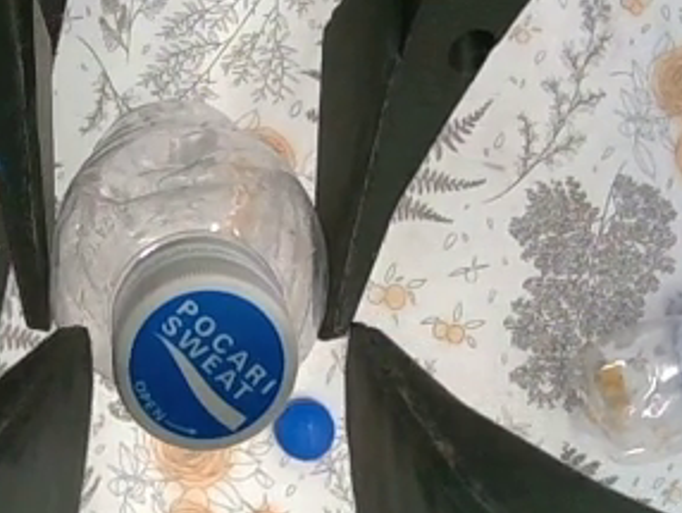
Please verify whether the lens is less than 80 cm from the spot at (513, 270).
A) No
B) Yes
B)
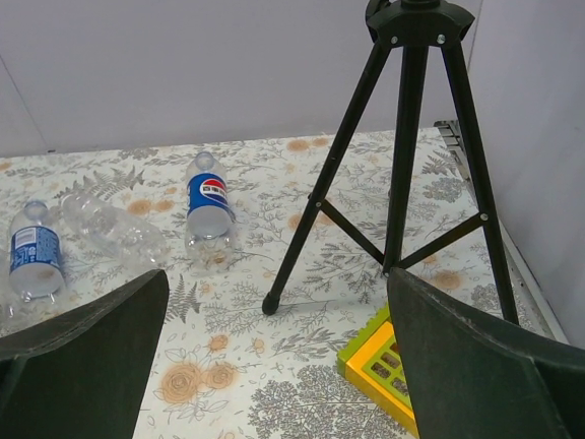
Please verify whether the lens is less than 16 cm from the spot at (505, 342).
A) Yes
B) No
A)
